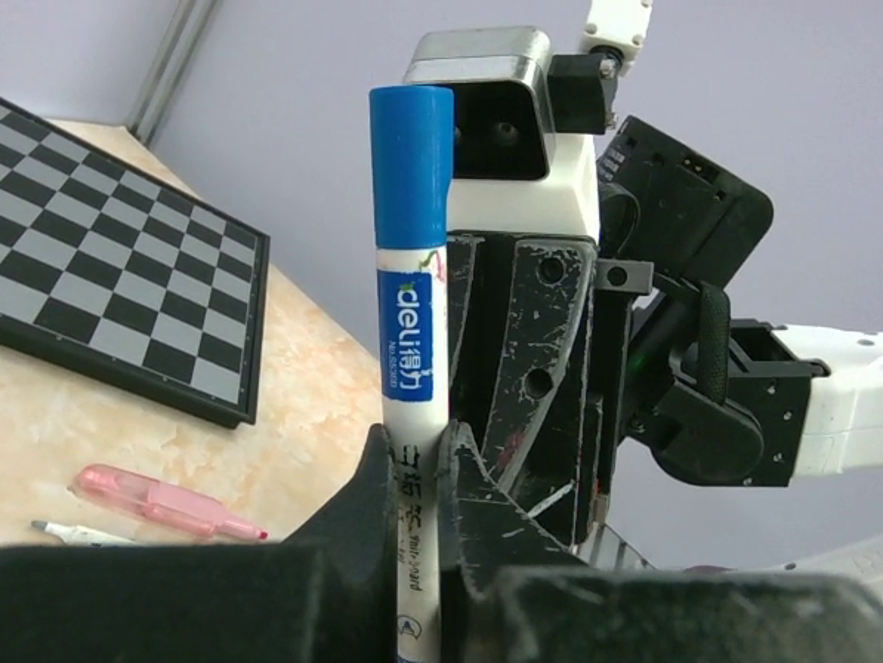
Give me the range from the camera to the white marker at (x=413, y=110).
(a) 11.7 cm
(b) 2.9 cm
(c) 1.5 cm
(d) 5.9 cm
(a) 11.7 cm
